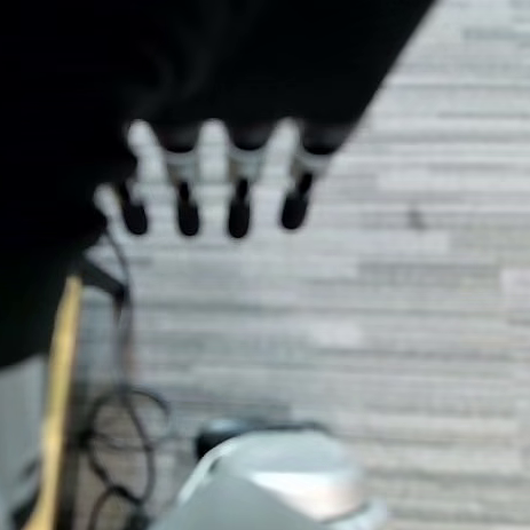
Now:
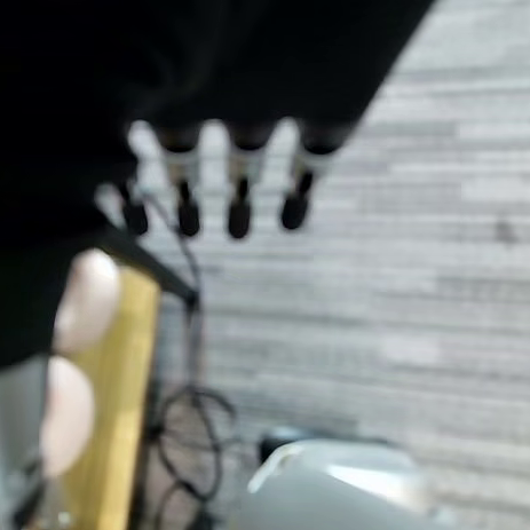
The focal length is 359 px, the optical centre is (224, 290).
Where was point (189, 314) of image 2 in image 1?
[118, 309]
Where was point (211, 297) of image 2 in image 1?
[141, 291]
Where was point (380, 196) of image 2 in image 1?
hidden
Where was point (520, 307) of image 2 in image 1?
[431, 289]
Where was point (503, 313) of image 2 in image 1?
[416, 295]
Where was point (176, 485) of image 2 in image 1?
[109, 491]
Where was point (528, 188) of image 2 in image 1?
[435, 178]
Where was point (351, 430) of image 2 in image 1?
[285, 416]
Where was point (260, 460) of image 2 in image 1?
[196, 456]
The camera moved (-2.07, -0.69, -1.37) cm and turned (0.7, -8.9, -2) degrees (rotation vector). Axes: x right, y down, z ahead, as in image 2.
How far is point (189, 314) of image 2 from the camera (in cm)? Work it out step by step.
In image 1: (118, 309)
Lens distortion: small
With the camera's turn undone = (118, 309) rotated by (-0.7, 8.9, 2) degrees = (176, 310)
Parallax in x = 176 - 189 = -13 px
Pixels from centre = 176 - 224 = -48 px
Depth = (focal length × move right - pixels from centre × move ahead) / parallax = (359 × (-2.07) - (-48) × (-1.37)) / (-13) = (-743.13 - 65.76) / (-13) = -808.89 / (-13) = 62.2 cm
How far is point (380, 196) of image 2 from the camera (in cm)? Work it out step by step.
In image 1: hidden, so can't triangulate
Estimated depth ≈ 59.3 cm
